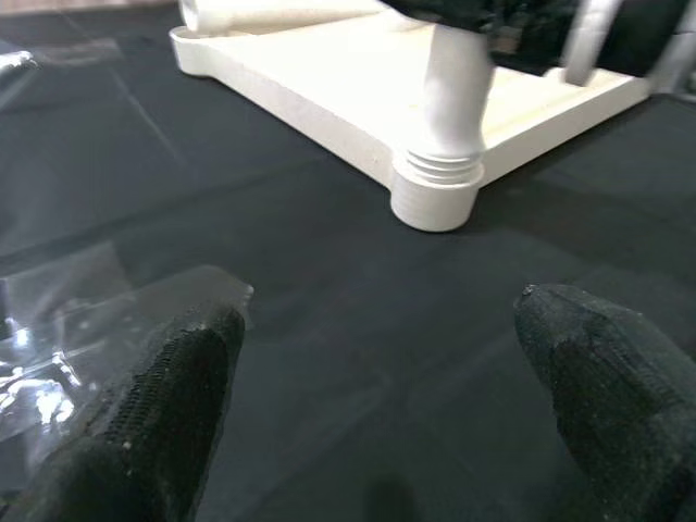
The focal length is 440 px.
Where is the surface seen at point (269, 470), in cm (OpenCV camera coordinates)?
(-3.3, 8.3, 17.5)

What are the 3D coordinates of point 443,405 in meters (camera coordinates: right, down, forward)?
(0.041, 0.064, 0.197)

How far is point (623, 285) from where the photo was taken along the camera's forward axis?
0.27 m

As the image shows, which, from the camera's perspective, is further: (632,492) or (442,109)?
(442,109)

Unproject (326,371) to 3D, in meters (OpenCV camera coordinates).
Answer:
(-0.012, 0.052, 0.209)

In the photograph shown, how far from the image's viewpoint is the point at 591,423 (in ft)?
0.24

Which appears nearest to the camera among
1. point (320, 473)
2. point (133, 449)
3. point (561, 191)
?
point (133, 449)

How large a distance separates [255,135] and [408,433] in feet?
0.95

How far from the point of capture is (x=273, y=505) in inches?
6.51

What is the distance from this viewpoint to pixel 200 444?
2.85 inches

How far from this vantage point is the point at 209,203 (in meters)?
0.32

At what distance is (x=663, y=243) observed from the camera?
30.3 centimetres

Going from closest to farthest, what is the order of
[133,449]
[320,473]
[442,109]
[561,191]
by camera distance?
[133,449] → [320,473] → [442,109] → [561,191]

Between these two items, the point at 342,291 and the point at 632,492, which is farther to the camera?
the point at 342,291

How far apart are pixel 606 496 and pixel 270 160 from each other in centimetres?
33.1

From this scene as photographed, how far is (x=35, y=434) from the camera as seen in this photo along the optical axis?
177 mm

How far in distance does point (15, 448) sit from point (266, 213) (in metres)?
0.19

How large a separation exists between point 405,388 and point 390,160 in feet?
0.53

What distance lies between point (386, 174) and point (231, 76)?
8.63 inches

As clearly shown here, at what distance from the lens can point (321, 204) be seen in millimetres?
317

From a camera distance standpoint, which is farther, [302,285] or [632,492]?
[302,285]

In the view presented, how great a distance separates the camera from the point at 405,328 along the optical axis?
23.1 cm

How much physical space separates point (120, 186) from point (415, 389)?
0.883ft
